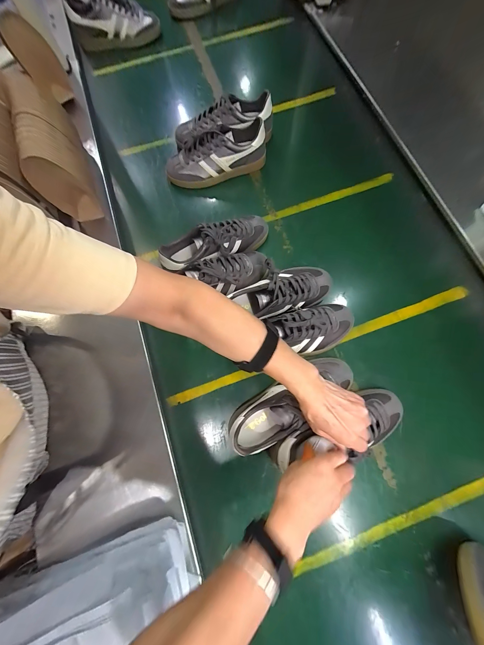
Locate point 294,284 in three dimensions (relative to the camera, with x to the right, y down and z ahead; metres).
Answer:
(0.107, -0.078, 0.467)

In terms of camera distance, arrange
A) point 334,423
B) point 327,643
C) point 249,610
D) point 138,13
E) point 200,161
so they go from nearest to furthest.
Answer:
1. point 249,610
2. point 334,423
3. point 327,643
4. point 200,161
5. point 138,13

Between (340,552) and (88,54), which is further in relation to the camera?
(88,54)

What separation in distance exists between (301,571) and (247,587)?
28.6 cm

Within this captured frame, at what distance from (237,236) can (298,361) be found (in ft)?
1.08

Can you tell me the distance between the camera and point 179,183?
2.044 feet

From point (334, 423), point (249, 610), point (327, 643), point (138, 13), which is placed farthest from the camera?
point (138, 13)

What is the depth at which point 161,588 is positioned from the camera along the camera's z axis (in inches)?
10.95

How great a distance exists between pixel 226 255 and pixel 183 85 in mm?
700

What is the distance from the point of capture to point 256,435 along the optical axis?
0.44 meters

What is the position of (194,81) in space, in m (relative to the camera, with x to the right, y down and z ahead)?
(-0.151, -0.775, 0.731)

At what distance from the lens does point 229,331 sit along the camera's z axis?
273 millimetres

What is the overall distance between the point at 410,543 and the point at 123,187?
3.523 ft

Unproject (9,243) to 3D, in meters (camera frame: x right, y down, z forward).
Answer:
(-0.150, -0.051, 0.147)

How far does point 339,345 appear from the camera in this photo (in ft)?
1.63

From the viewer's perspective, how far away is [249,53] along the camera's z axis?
800mm

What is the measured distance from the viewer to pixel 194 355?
0.50 m

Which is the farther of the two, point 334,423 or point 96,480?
point 96,480

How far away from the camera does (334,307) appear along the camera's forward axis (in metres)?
0.49

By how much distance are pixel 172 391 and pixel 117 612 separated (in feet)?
0.96

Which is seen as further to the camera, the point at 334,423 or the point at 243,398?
the point at 243,398

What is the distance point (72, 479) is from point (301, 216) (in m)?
0.77

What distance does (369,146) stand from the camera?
68.4 centimetres
